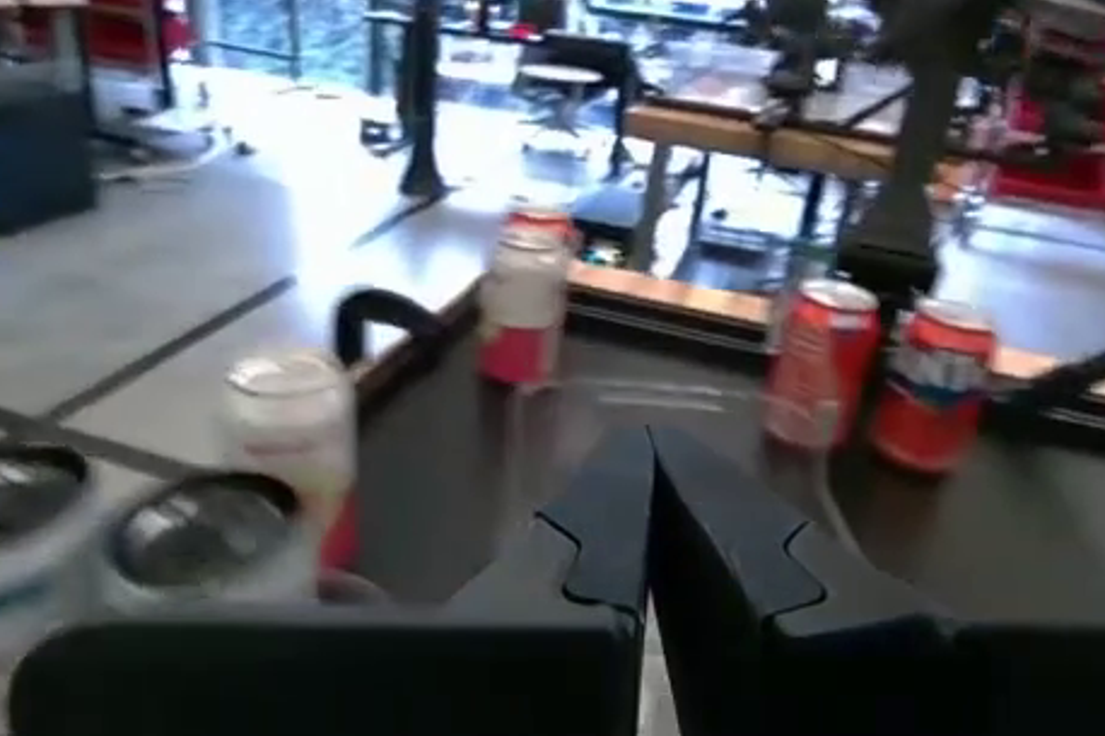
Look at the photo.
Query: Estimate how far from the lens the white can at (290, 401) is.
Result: 15.2 in
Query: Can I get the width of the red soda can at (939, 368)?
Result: 2.6 in
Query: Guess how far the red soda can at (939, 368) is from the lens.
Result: 22.1 in
